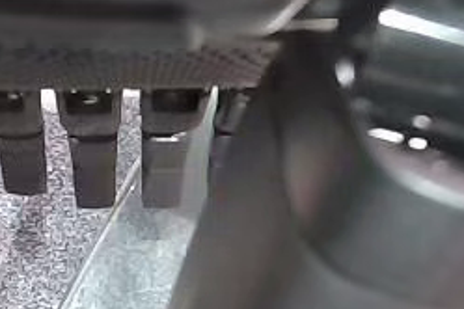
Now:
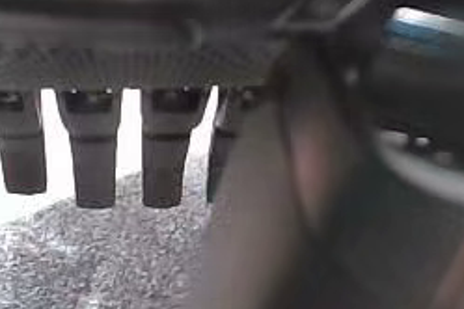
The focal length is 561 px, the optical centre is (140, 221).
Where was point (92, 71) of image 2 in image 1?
on the gripper
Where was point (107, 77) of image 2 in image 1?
on the gripper
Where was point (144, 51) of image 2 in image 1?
on the gripper
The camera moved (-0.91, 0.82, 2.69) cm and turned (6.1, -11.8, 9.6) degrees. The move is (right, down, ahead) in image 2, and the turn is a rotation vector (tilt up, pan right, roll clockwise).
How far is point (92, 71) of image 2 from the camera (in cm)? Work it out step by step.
Same point in image 1: it moves with the camera, so can't triangulate
Depth by eye ≈ 7.6 cm
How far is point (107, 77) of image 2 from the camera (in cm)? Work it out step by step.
Same point in image 1: it moves with the camera, so can't triangulate
Depth by eye ≈ 7.7 cm
